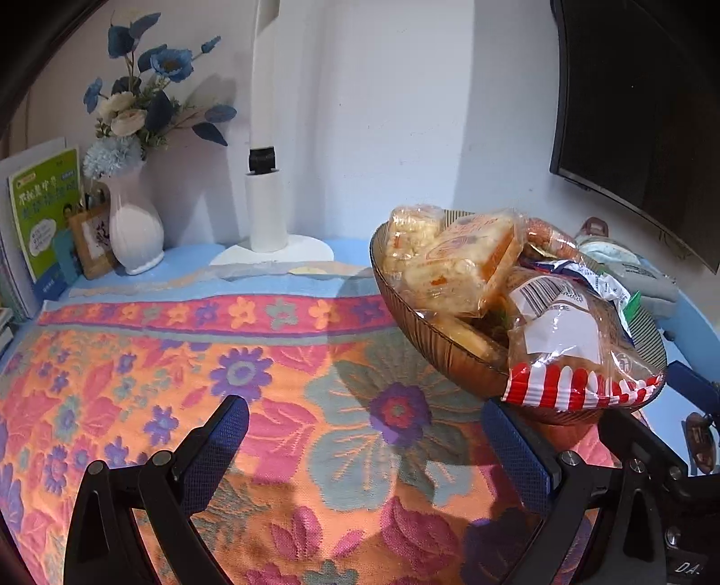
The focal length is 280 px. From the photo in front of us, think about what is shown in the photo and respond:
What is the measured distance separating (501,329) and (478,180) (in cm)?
30.8

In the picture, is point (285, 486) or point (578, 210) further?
point (578, 210)

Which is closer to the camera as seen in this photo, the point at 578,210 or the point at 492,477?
the point at 492,477

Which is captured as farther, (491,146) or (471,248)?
(491,146)

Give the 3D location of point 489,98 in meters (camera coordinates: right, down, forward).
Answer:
(0.175, -0.302, 0.265)

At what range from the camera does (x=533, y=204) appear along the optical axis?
363mm

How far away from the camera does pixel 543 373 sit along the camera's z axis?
88 millimetres

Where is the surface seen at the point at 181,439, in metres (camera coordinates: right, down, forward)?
(-0.114, 0.077, 0.134)

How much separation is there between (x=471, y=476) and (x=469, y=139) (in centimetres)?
39.1

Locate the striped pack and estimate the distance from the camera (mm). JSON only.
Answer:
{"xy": [562, 388], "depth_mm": 86}

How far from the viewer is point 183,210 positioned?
1.149 feet

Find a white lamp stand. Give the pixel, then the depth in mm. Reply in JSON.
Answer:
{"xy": [270, 217], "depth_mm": 301}

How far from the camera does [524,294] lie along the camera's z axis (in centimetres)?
12.6

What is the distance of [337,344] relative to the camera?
0.211m

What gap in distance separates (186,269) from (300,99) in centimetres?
27.4

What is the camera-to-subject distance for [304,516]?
0.111 metres

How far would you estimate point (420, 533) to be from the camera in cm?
10.6

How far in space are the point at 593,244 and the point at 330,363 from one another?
429mm

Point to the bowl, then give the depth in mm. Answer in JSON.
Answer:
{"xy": [432, 343], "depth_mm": 125}

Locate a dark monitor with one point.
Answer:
[640,112]

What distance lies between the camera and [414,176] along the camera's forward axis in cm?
34.6
